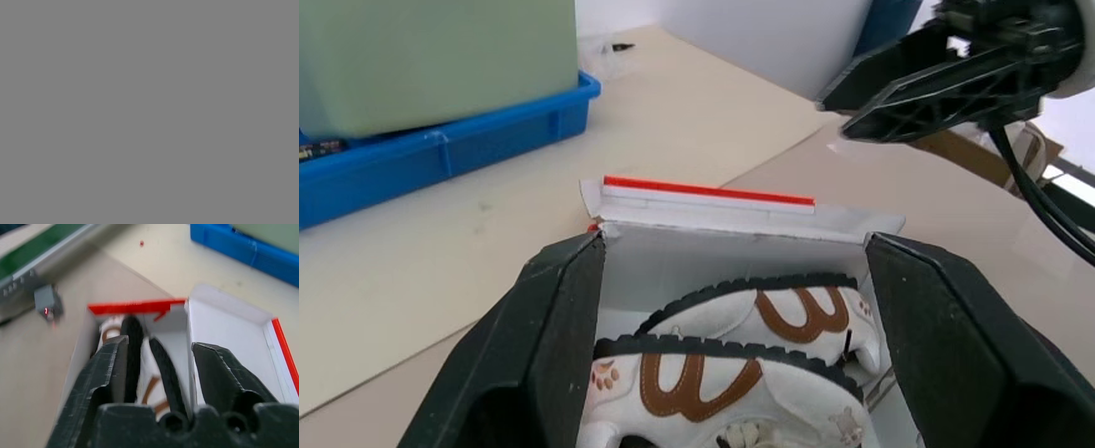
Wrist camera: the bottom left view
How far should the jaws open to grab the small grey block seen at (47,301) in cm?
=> About 5.1 cm.
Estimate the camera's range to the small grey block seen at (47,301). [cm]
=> The depth is 34.8 cm.
